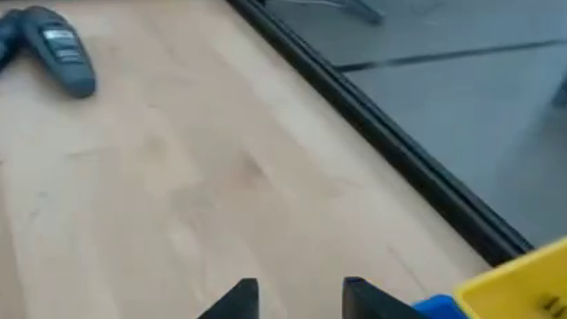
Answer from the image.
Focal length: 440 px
How far must you still advance to be level with the black frame rail at (353, 105)? Measure in cm. 33.3
Left or right of the gripper: the black frame rail at (353, 105)? right
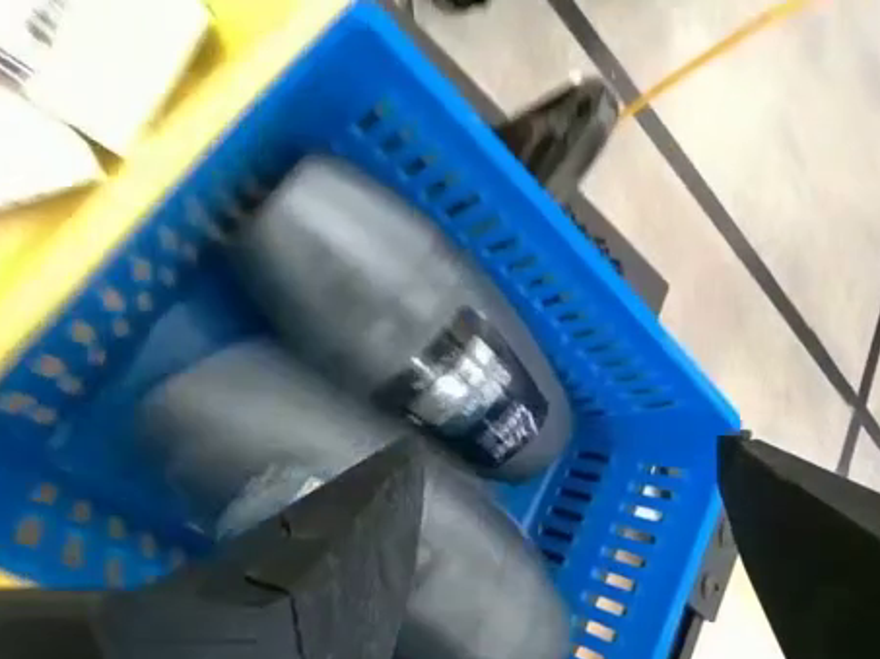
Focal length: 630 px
Left or right of the gripper: the blue slotted plastic bin at (30, 494)? left
